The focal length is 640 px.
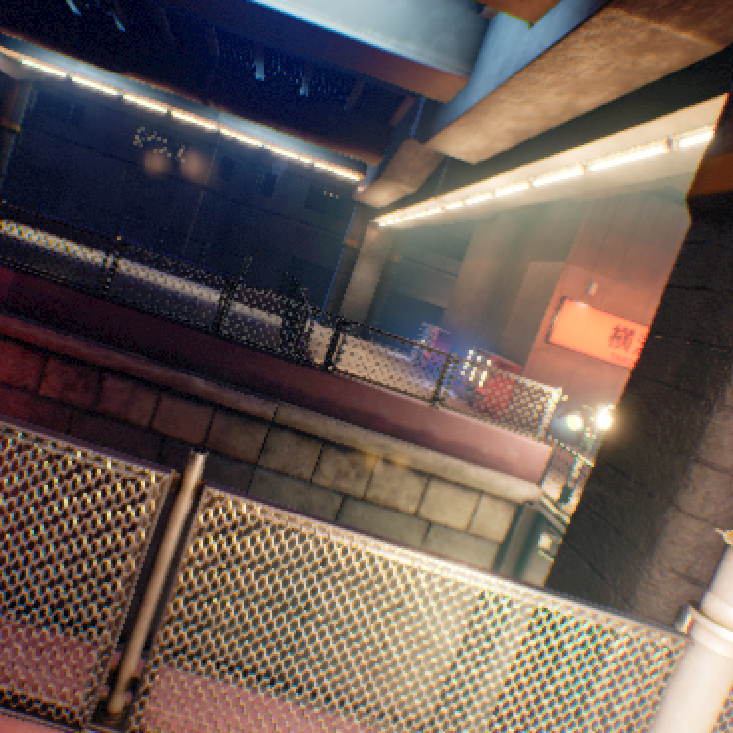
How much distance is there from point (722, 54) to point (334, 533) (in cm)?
766

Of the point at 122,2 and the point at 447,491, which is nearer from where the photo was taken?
the point at 447,491

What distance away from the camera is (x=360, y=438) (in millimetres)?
13581

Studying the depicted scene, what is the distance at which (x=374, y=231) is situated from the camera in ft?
112

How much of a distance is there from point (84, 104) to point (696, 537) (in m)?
46.5

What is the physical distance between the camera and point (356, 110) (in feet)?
77.6

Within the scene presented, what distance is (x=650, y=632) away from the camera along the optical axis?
2.87 metres

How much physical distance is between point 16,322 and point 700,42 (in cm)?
1215

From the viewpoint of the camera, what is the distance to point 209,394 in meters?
13.0

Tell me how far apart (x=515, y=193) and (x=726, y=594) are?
1389 centimetres

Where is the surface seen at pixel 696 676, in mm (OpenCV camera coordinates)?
(1312, 1246, 2827)

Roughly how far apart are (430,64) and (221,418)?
8552mm

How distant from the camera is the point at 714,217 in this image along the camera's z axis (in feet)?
17.8

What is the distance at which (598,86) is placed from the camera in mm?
9490

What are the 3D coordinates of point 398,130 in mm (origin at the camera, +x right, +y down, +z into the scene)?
(1014, -8448, 22407)

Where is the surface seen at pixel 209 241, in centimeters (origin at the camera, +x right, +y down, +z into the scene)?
(-1178, -935, 4553)

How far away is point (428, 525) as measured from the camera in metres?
14.4

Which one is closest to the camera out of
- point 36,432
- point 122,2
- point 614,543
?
point 36,432

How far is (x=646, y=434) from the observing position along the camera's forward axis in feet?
17.7

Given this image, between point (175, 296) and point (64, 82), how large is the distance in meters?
26.4

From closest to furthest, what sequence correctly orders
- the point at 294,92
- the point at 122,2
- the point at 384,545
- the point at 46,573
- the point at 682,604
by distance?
the point at 384,545
the point at 682,604
the point at 46,573
the point at 122,2
the point at 294,92

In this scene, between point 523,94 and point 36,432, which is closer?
point 36,432
